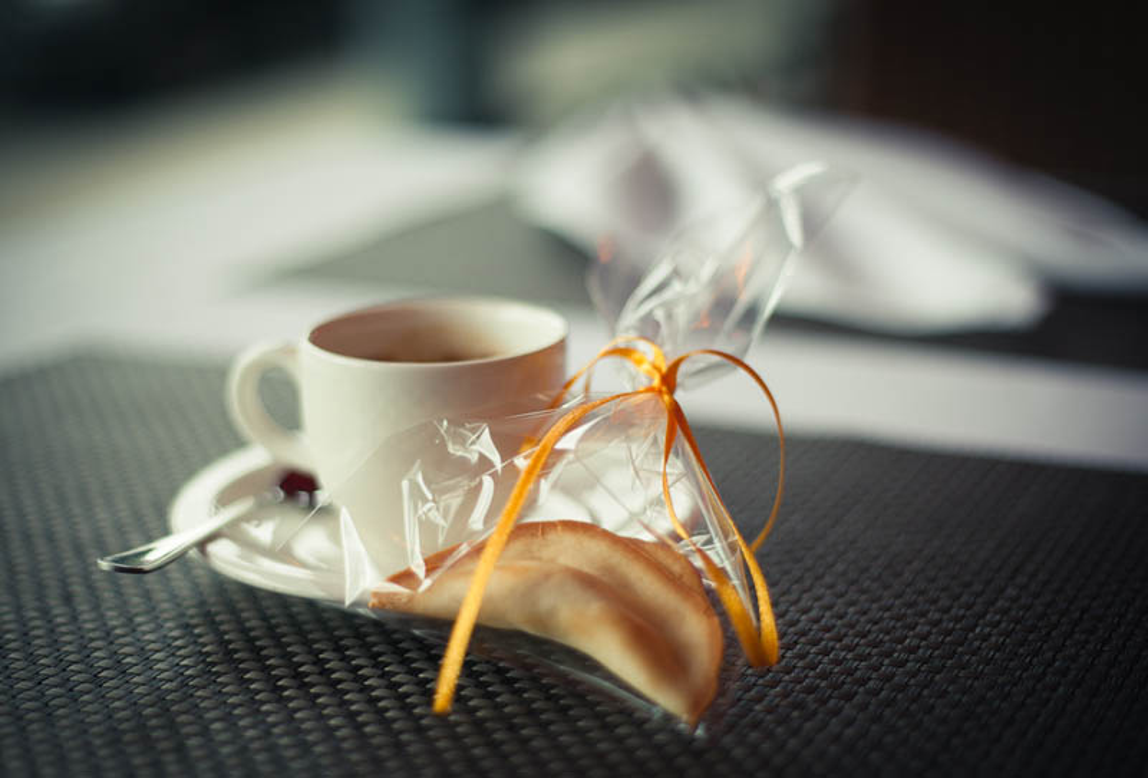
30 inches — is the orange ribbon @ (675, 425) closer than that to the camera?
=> Yes.
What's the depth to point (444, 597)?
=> 13.4 inches.
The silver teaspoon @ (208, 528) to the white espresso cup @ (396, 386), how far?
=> 2.3 inches.
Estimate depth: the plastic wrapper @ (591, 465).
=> 14.2 inches.
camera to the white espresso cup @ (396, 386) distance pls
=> 14.7 inches.
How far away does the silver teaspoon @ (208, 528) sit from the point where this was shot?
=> 15.2 inches.
